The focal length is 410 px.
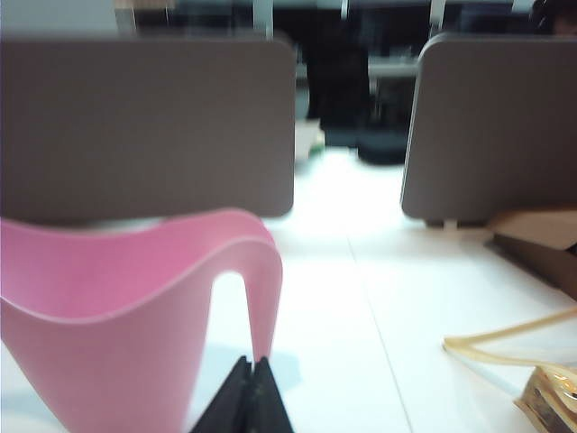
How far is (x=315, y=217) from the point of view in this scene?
32.76 inches

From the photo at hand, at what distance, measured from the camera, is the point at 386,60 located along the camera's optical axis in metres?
3.455

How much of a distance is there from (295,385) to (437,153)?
18.09 inches

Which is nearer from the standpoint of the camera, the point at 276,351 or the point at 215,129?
the point at 276,351

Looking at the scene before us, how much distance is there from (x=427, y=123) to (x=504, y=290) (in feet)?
0.941

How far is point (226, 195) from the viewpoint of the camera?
72.4 centimetres

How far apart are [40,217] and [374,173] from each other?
762mm

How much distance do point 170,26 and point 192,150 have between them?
122.85 inches

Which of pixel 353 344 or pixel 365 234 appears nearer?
pixel 353 344

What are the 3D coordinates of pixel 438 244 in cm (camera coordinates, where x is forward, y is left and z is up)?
(74.1, -26.1, -5.2)

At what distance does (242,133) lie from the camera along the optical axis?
0.676 meters

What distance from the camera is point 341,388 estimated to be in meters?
0.441

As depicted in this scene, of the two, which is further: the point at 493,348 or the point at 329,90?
the point at 329,90

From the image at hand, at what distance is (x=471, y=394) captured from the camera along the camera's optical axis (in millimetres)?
439

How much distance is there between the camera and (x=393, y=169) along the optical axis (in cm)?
112.7

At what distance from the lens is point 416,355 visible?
1.598 ft

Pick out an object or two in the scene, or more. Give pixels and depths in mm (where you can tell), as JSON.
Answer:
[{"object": "brown box", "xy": [541, 238], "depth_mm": 605}, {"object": "yellowish cable", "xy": [463, 345]}, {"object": "can", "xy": [109, 308]}]

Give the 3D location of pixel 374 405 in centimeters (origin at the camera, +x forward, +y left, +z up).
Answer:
(42.3, -8.3, -19.5)
